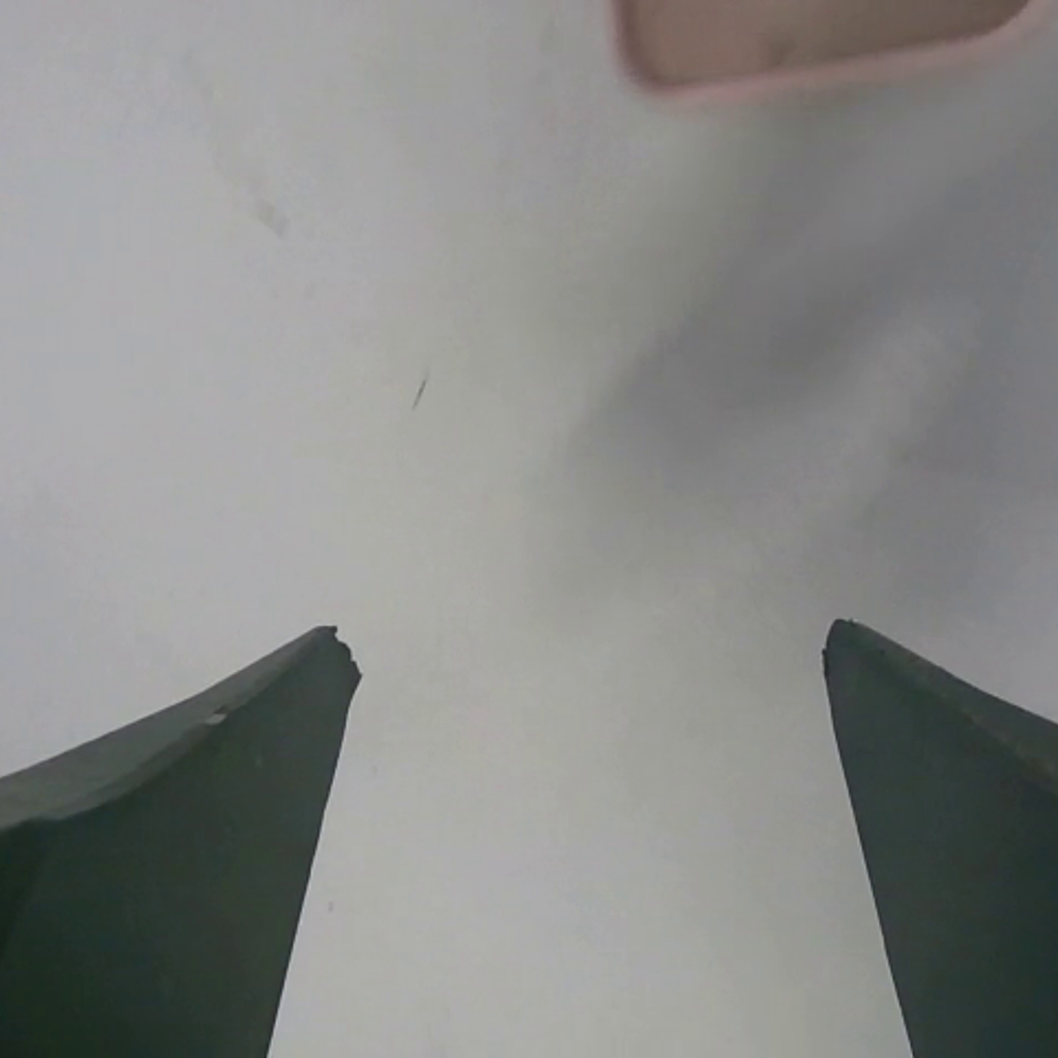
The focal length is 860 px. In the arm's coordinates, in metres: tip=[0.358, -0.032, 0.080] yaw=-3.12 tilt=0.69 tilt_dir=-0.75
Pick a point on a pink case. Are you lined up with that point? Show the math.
Pink case: at (688, 49)
Spot straight below the gripper: (744, 508)
Offset right in the image ~ -0.015 m
Offset up in the image ~ 0.097 m
Image right, in the arm's axes = (cos(yaw), sin(yaw)) = (cos(-3.12), sin(-3.12)) = (-1.000, -0.022)
Image up, in the arm's axes = (-sin(yaw), cos(yaw)) = (0.022, -1.000)
Move = offset right * image right + offset up * image up = -0.015 * (-1.000, -0.022) + 0.097 * (0.022, -1.000) = (0.017, -0.097) m
New position = tip + move = (0.358, -0.032) + (0.017, -0.097) = (0.375, -0.129) m
Distance to move = sqrt(0.017**2 + (-0.097)**2) = 0.098 m
Lined up (within 0.02 m)? 0.098 >= 0.02, so no
